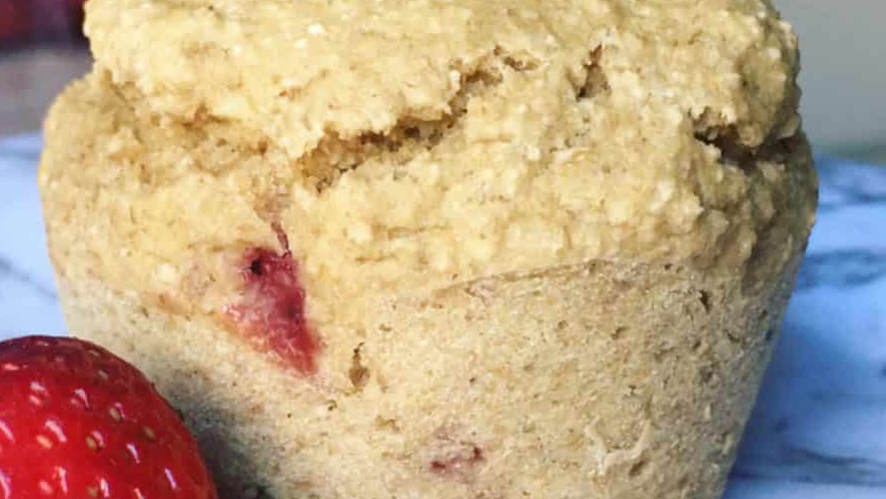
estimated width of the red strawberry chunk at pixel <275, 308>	7 mm
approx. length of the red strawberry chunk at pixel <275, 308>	12 mm
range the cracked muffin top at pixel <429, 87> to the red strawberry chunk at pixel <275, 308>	24 mm
